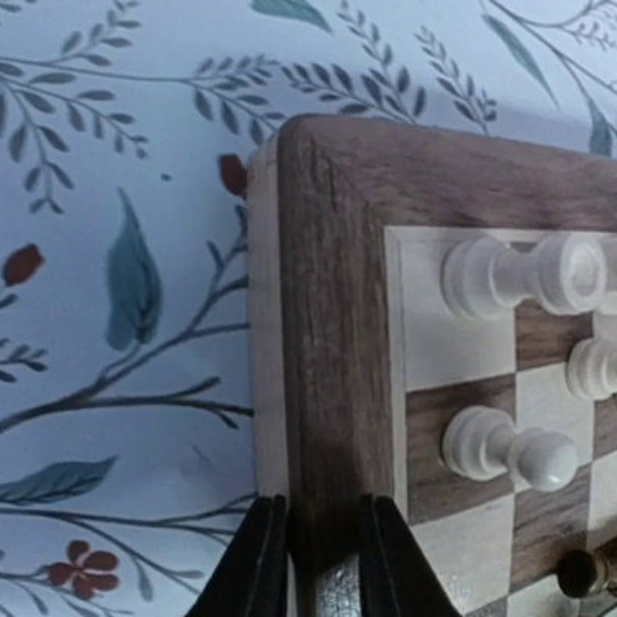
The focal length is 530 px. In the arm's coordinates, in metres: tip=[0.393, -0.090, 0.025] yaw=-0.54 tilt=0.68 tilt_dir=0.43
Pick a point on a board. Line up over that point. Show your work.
Board: at (360, 204)
Going straight down, the gripper lands at: (324, 517)
Gap right in the picture ≈ 0.007 m
Gap up in the picture ≈ 0.061 m
Picture right, in the arm's axes = (cos(yaw), sin(yaw)) = (cos(-0.54), sin(-0.54)) = (0.858, -0.514)
Picture up, in the arm's axes = (-sin(yaw), cos(yaw)) = (0.514, 0.858)
Move = gap right * picture right + gap up * picture up = 0.007 * (0.858, -0.514) + 0.061 * (0.514, 0.858) = (0.037, 0.049) m
Target = tip + move = (0.393, -0.090) + (0.037, 0.049) = (0.430, -0.041) m
Length of the move = sqrt(0.037^2 + 0.049^2) = 0.061 m
Lined up before the move (within 0.02 m)? 0.061 >= 0.02, so no
